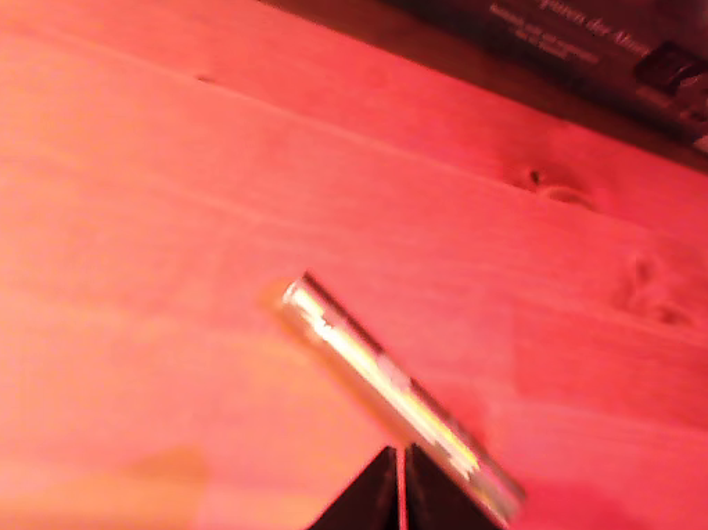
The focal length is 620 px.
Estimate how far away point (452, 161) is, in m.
0.27
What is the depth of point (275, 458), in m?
0.21
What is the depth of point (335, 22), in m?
0.27
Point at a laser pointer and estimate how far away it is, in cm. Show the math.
Location: (398, 397)
Endpoints: (288, 286), (516, 514)
Size in pixels = sqrt((516 - 288)^2 + (514 - 286)^2) = 322 px
Real size ≈ 11.4 cm
Distance = focal length * real size / size in pixels = 620 * 11.4 / 322 = 22.0 cm
